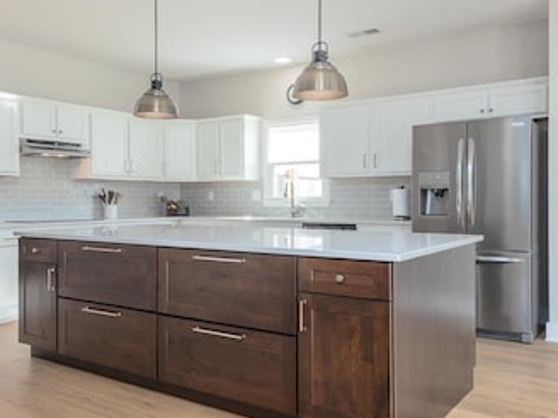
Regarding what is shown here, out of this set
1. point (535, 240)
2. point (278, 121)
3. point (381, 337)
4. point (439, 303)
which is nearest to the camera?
point (381, 337)

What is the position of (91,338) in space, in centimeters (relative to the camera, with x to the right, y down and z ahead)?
(-111, 77, 337)

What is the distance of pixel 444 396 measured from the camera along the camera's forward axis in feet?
9.02

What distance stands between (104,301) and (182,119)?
401cm

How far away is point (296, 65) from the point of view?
6405 millimetres

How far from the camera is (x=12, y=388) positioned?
3208mm

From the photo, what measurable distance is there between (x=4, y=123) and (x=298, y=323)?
3.84m

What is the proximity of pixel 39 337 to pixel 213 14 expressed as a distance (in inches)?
110

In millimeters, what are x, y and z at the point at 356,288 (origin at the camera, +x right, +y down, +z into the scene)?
(316, 324, 2335)

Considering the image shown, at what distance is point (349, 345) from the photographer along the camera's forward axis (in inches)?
92.7

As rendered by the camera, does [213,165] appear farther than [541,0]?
Yes

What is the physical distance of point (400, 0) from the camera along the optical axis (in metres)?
4.40

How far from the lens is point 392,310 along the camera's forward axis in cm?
225

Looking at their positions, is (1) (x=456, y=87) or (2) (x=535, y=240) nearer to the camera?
(2) (x=535, y=240)

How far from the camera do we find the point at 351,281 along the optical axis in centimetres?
235

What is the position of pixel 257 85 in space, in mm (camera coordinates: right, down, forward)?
(-247, -1431, 6776)

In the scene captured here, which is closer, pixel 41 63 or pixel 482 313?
pixel 482 313

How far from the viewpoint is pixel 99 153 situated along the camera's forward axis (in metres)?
6.01

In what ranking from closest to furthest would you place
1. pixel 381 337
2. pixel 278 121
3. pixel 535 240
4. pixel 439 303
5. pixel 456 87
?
pixel 381 337, pixel 439 303, pixel 535 240, pixel 456 87, pixel 278 121

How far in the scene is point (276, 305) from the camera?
2.57 m

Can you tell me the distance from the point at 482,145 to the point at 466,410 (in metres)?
2.26

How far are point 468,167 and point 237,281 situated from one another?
99.4 inches

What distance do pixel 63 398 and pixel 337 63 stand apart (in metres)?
4.34
